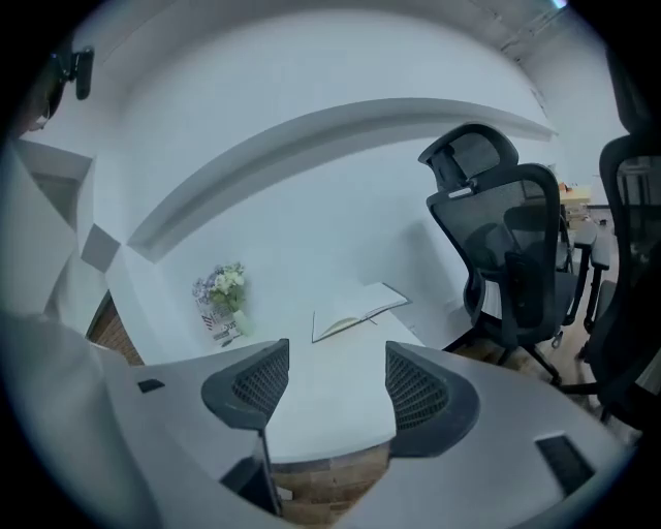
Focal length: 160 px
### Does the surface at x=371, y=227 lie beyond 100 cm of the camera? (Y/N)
N

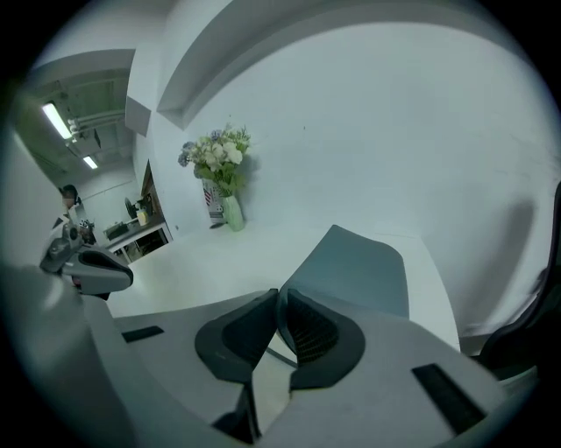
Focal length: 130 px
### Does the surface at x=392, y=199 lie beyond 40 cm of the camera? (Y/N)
N

